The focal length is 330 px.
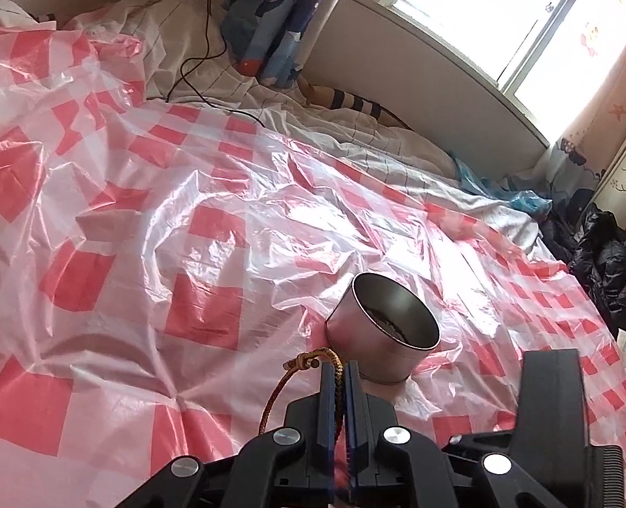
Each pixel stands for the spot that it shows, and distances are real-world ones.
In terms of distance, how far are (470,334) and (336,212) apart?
0.267 m

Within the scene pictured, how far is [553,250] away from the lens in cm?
97.0

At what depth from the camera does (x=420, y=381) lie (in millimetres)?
284

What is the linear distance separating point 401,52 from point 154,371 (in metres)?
1.167

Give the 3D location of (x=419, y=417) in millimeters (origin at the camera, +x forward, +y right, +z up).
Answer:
(243, 90, -138)

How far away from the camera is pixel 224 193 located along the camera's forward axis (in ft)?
1.230

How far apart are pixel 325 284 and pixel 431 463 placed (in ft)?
0.934

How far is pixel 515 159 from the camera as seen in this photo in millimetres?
1243

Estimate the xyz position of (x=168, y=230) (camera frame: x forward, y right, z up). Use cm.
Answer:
(27.5, -13.0, 2.4)

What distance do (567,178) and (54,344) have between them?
5.447 feet

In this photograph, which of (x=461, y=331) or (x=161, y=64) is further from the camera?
(x=161, y=64)

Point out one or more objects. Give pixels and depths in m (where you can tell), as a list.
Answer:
- brown braided cord bracelet [311,359]
- steel cup [384,326]
- black cable [203,59]
- red-and-white checked plastic sheet [124,241]: 0.238 m

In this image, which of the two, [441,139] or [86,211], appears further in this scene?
[441,139]

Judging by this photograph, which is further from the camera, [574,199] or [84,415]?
[574,199]

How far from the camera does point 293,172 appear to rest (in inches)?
21.06

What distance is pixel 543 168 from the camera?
1199 mm

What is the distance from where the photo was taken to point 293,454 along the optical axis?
0.068 metres

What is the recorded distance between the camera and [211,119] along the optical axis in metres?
0.556
